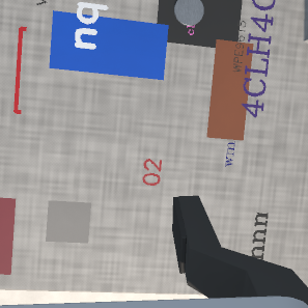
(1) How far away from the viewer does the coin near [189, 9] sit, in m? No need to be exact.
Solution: That's 0.27 m.
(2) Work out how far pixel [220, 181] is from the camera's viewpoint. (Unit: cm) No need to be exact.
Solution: It's roughly 29 cm from the lens.
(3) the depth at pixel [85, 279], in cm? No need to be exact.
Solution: The camera is 28 cm from pixel [85, 279].
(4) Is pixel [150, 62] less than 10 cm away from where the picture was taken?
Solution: No
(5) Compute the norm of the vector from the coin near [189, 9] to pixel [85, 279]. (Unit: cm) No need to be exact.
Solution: Approximately 23 cm.
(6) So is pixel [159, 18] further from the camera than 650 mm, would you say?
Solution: No
